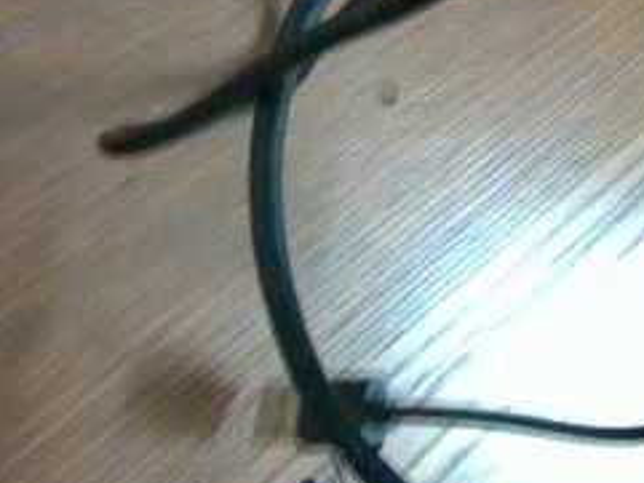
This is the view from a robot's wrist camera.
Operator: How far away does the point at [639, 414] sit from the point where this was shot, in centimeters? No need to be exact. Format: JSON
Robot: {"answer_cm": 25}
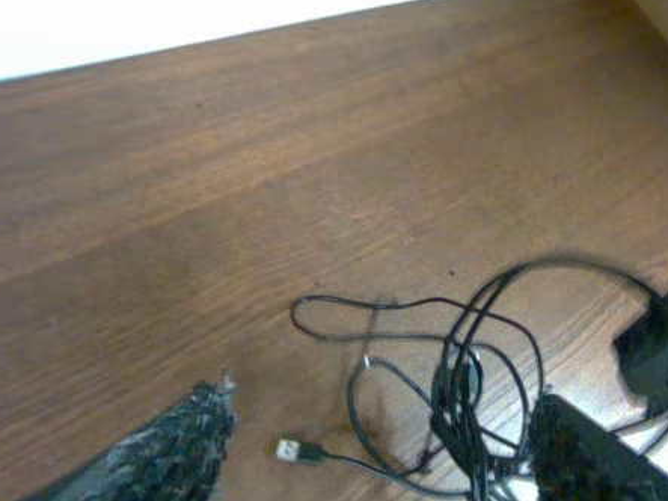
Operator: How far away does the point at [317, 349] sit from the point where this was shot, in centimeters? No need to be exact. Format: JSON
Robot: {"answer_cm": 37}
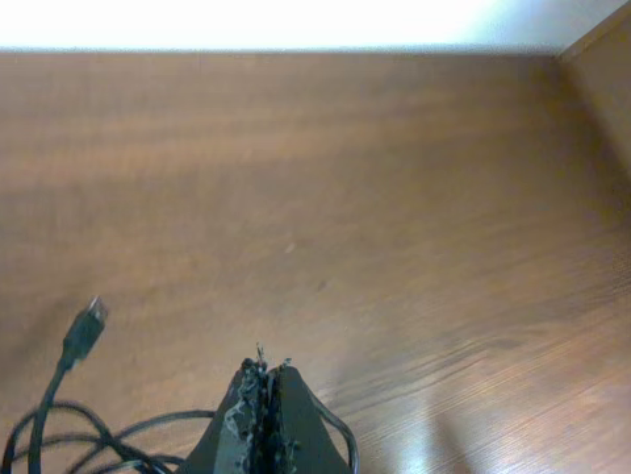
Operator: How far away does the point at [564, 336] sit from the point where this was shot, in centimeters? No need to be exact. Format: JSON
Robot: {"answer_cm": 55}
